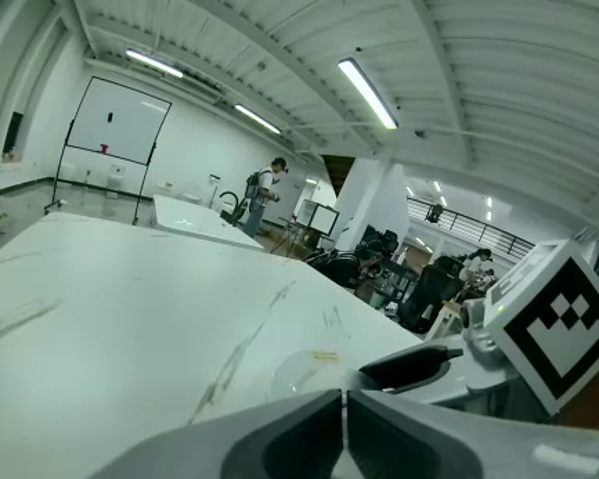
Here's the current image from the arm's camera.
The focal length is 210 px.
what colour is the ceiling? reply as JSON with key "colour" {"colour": "white"}
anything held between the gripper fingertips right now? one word Nothing
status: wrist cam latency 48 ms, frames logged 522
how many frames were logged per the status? The status says 522 frames were logged.
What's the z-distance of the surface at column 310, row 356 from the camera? About 206 mm
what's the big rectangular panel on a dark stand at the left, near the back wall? It's a whiteboard on a rolling stand.
